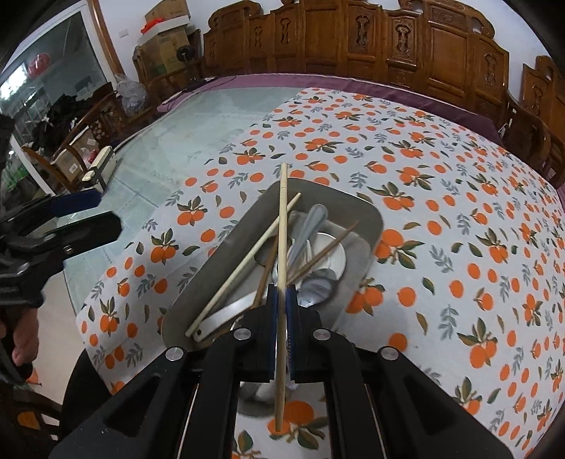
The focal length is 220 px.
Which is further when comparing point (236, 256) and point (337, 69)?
point (337, 69)

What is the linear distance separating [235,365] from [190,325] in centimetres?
15.1

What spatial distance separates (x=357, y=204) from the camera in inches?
7.89

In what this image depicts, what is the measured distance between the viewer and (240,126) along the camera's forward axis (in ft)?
1.47

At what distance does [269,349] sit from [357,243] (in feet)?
0.58

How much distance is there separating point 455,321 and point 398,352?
17.4cm

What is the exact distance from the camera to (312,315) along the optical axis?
9.6 centimetres

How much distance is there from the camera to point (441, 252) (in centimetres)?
20.5

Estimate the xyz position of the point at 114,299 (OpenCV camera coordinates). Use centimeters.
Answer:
(-24.1, 8.9, 23.7)

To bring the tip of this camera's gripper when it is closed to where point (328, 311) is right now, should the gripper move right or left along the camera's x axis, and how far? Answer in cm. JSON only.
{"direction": "right", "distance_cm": 4.4}

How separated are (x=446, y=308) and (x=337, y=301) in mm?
123

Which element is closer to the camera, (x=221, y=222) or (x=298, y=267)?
(x=298, y=267)

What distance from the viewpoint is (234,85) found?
3.481ft

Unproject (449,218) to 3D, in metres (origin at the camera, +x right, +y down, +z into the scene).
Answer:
(0.226, -0.026, 0.227)

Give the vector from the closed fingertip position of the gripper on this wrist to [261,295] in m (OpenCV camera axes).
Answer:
(-0.019, 0.015, 0.062)

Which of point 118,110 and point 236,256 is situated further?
point 118,110

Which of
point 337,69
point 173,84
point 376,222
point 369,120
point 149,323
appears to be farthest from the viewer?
point 173,84

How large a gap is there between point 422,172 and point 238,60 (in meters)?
1.59

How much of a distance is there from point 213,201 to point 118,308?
0.702 ft

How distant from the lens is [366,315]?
0.614 feet

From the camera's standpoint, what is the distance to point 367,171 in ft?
0.97

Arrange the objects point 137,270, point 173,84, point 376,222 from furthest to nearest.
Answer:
point 173,84 > point 137,270 > point 376,222

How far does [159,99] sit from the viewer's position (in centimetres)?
123.8

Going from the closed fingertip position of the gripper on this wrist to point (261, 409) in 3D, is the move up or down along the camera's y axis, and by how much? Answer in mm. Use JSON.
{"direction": "down", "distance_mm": 118}

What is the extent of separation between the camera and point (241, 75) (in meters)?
1.23

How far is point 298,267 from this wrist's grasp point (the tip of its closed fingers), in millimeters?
73

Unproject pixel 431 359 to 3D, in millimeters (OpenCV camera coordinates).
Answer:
(143, 116, 147)
